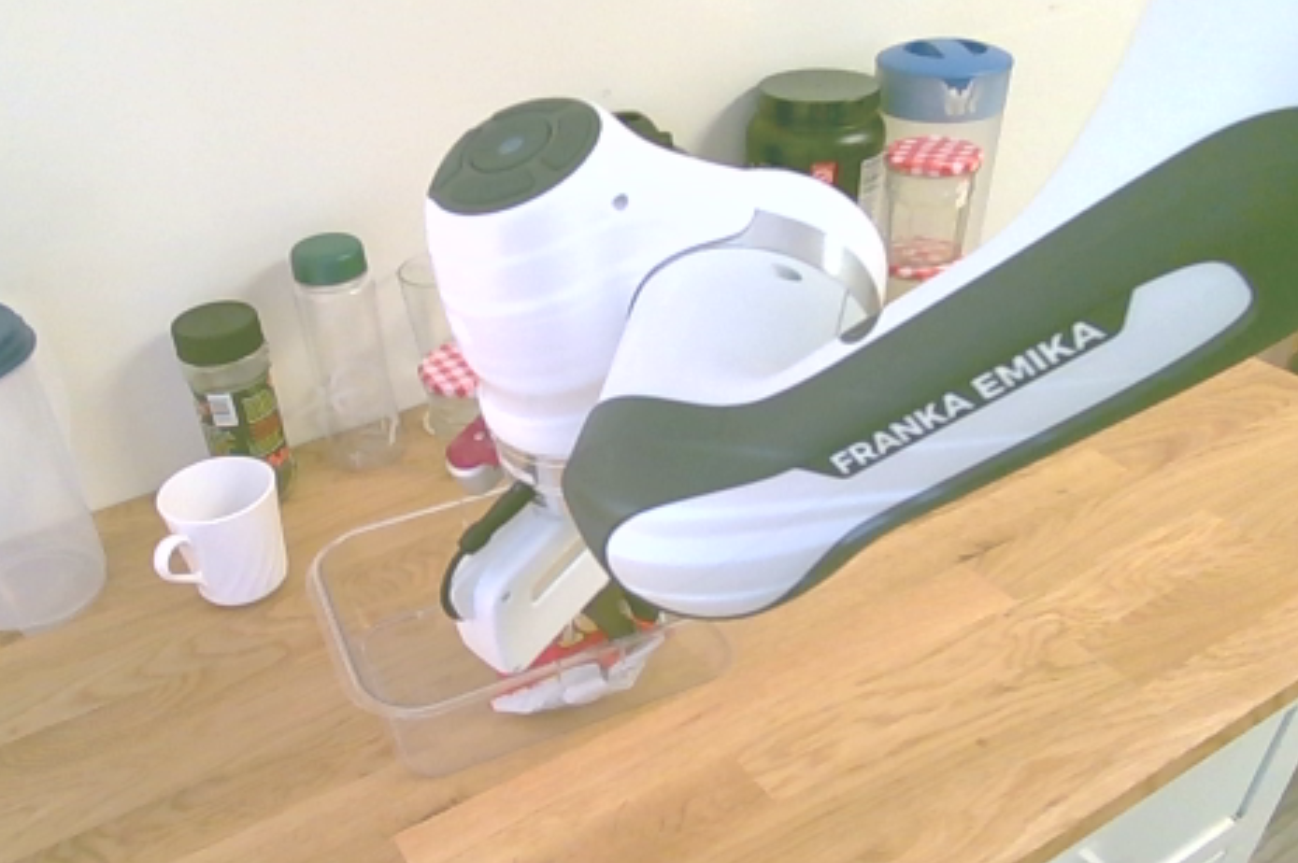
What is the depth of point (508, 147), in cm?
41.1
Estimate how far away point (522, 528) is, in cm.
52.7
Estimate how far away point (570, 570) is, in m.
0.556
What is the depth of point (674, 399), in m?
0.362
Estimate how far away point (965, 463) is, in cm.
32.3
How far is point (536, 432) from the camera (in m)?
0.479
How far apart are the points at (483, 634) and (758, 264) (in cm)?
23.1
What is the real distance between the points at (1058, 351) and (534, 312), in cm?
19.4
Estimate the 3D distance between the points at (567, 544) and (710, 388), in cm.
20.1
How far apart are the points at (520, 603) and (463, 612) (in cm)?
2.7
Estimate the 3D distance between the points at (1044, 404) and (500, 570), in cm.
27.2
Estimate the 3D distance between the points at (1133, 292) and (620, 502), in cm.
16.0
